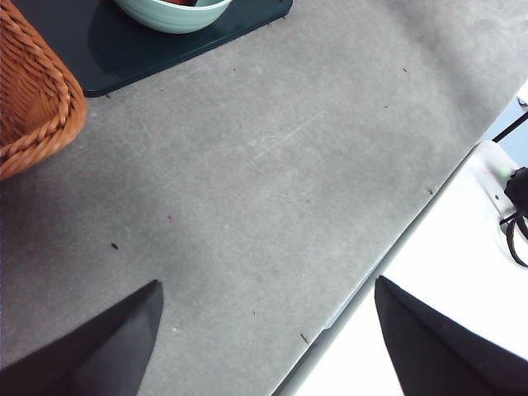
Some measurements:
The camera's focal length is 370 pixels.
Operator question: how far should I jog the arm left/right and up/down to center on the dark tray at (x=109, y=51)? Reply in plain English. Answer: Translate 13.3 cm to the left and 7.6 cm up.
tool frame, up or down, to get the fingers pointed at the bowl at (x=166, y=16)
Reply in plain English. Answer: In the tool frame, pointing straight at the bowl at (x=166, y=16) requires the gripper to move up.
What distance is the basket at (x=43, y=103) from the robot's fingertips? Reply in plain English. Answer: About 19.8 cm.
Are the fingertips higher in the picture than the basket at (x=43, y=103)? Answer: No.
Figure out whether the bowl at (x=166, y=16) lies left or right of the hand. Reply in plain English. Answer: That's left.
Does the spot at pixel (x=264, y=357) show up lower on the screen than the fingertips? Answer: Yes.
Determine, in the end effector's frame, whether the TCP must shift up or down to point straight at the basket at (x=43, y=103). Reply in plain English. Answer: For pointing at the basket at (x=43, y=103), the required vertical shift in the tool frame is up.
